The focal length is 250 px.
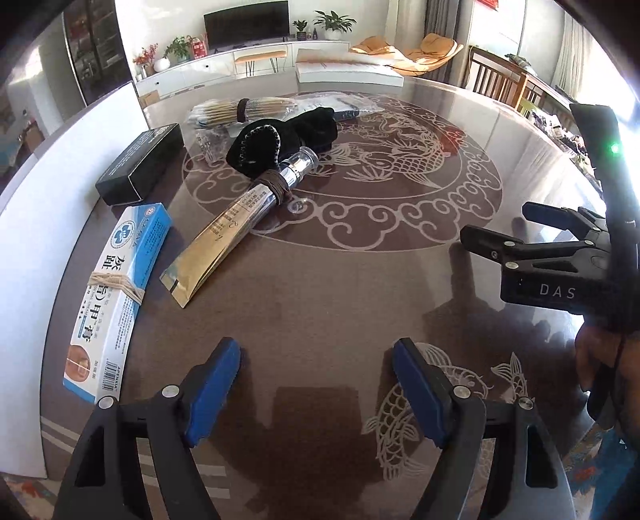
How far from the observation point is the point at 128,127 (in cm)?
23.6

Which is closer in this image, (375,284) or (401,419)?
(401,419)

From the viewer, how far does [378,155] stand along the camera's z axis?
0.707 ft

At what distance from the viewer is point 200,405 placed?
70 millimetres

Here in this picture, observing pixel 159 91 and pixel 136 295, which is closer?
pixel 136 295

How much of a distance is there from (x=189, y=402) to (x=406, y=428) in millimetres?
103

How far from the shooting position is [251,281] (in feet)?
0.485

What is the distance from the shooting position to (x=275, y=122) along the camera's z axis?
0.485ft

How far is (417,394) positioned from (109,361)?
0.527 feet

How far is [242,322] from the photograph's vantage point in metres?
0.135

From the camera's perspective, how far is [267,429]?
4.18 inches

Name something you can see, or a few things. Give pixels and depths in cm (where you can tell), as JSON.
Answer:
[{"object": "white upright panel", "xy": [60, 160]}, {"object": "dark band", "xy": [242, 109]}, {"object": "black rectangular box", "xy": [140, 168], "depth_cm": 17.4}, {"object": "rubber band", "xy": [115, 280]}]

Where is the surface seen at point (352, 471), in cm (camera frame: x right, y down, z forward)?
(1.9, 9.5, 9.4)

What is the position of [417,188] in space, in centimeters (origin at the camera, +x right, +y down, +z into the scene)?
(9.0, -7.8, 19.1)

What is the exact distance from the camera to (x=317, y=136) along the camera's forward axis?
185 mm

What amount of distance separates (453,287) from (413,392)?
0.087 metres

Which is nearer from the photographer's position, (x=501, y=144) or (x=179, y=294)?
(x=179, y=294)

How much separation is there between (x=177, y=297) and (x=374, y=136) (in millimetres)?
250
